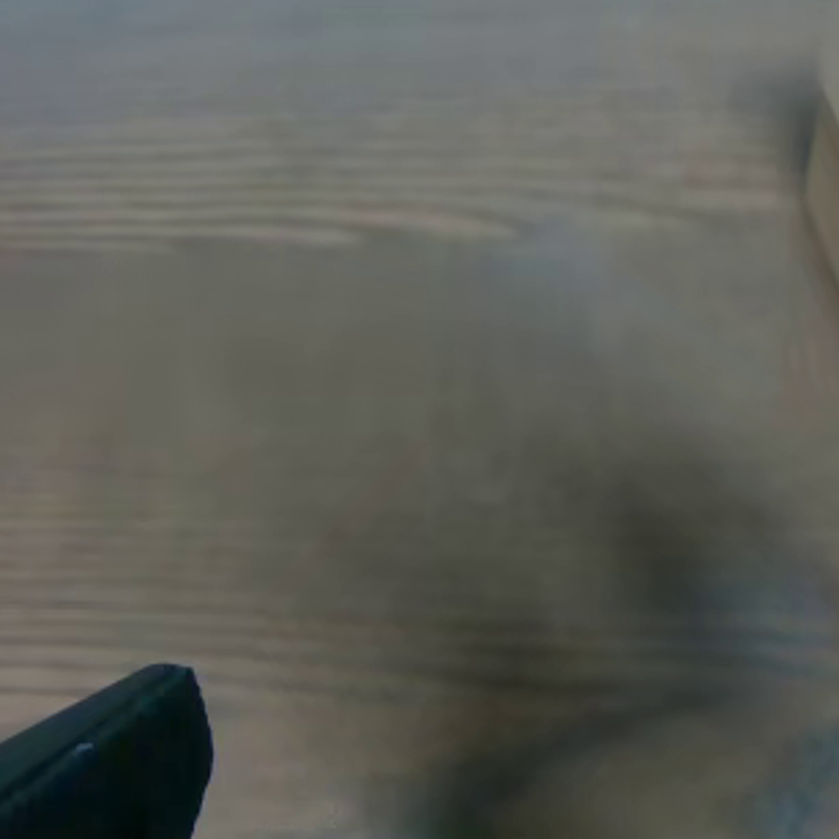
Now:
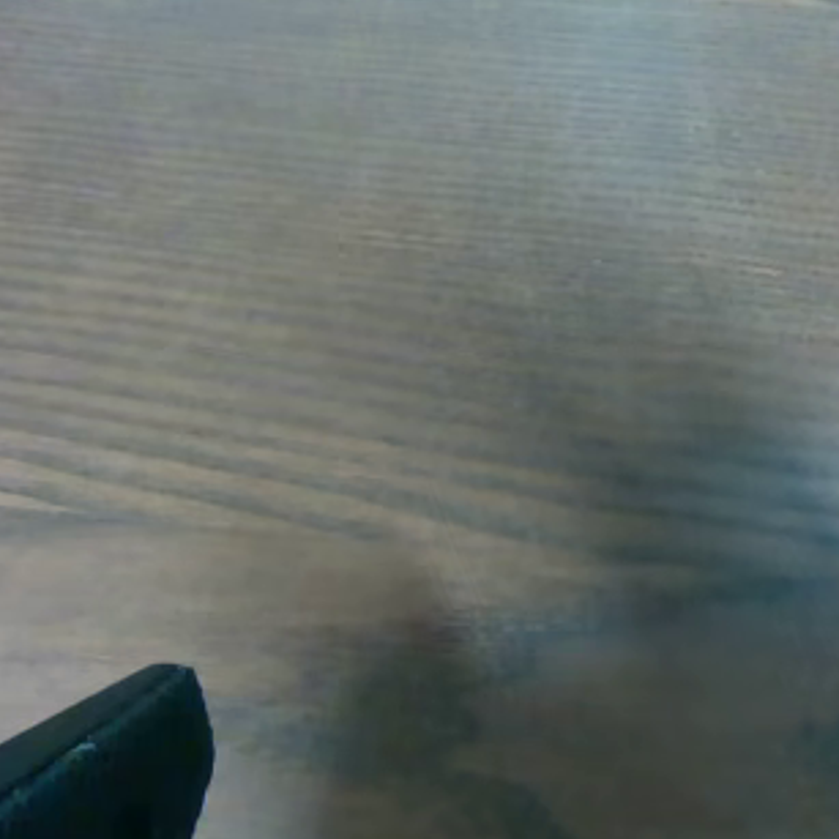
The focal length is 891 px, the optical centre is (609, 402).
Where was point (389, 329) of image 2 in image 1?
[392, 535]
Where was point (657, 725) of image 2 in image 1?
[620, 815]
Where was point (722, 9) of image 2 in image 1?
[618, 240]
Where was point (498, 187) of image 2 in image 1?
[462, 409]
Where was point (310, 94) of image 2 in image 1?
[308, 348]
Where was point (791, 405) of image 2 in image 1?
[696, 559]
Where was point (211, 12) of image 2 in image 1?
[222, 286]
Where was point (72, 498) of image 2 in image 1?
hidden
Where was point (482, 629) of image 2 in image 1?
[487, 760]
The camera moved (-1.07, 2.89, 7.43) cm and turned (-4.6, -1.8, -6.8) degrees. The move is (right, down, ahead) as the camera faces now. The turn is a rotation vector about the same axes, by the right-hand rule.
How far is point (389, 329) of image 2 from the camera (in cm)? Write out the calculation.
Match in image 1: (392, 535)
Lens distortion: small
Without the rotation = (392, 535) rotated by (4.6, 1.8, 6.8) degrees = (413, 438)
Shift in y = 438 - 329 = 109 px
Pixels from centre = 438 - 402 = 36 px
Depth = (focal length * move down - pixels from centre * move ahead) / shift = (891 * 2.89 - 36 * 7.43) / 109 = (2574.99 - 267.48) / 109 = 2307.51 / 109 = 21.2 cm
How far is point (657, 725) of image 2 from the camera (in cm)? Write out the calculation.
Match in image 1: (620, 815)
Lens distortion: small
Without the rotation = (620, 815) rotated by (4.6, 1.8, 6.8) degrees = (604, 731)
Shift in x = 604 - 657 = -53 px
Pixels from centre = 604 - 609 = -5 px
Depth = (focal length * move right - pixels from centre * move ahead) / shift = (891 * (-1.07) - (-5) * 7.43) / (-53) = (-953.37 - (-37.15)) / (-53) = -916.22 / (-53) = 17.3 cm
